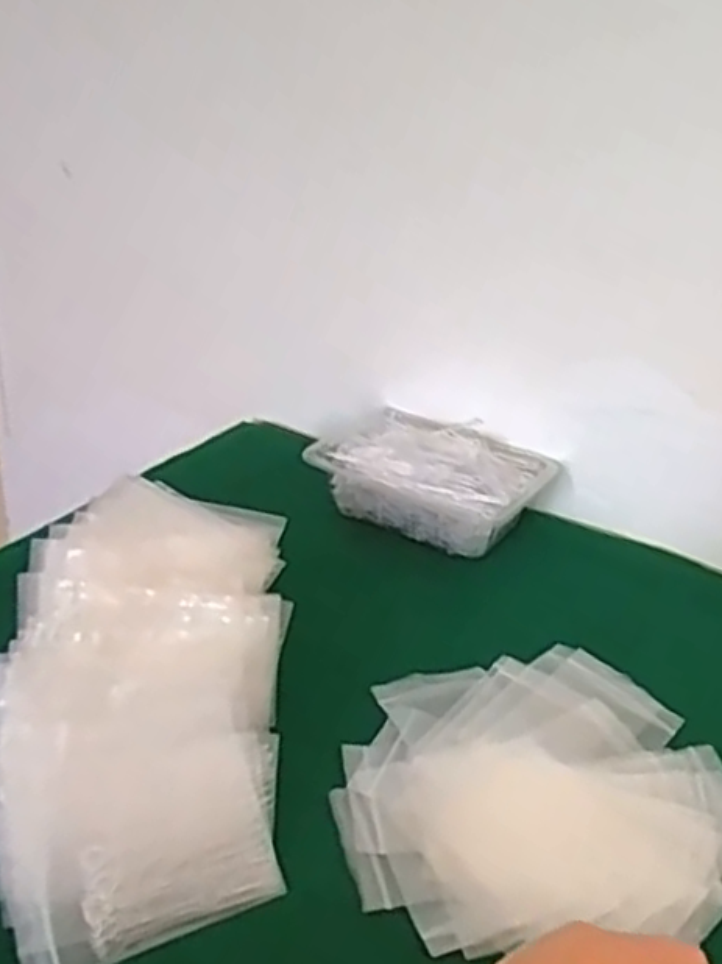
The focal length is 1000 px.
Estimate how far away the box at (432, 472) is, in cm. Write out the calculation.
Edges: (316, 439), (520, 514)
Actual size ~ 18.0 cm
Size in pixels = sqrt((520 - 316)**2 + (514 - 439)**2) = 217 px
Distance from the camera = focal length * actual size / size in pixels = 1000 * 18.0 / 217 = 82.9 cm
